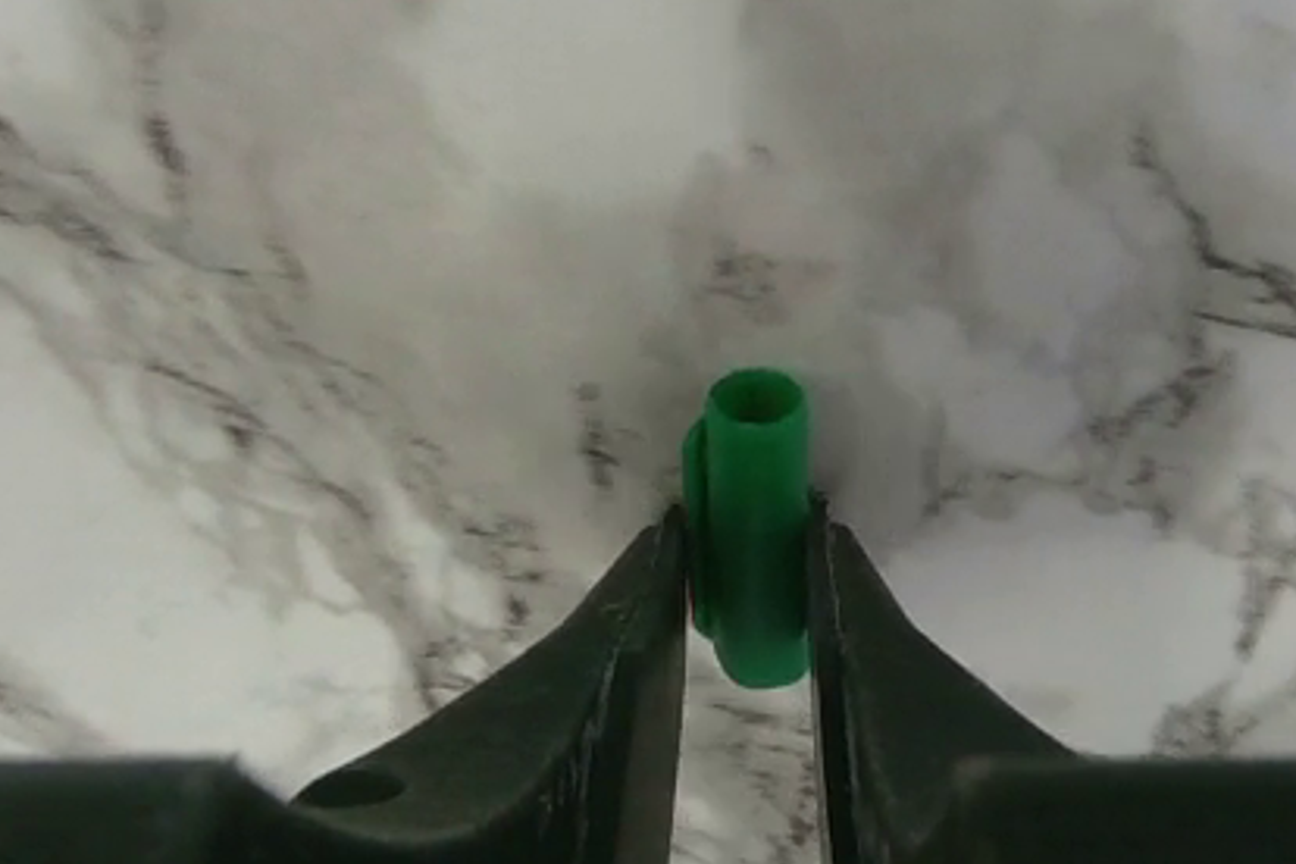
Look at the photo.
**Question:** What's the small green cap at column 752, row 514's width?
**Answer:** 1.4 centimetres

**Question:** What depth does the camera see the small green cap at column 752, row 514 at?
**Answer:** 13.6 centimetres

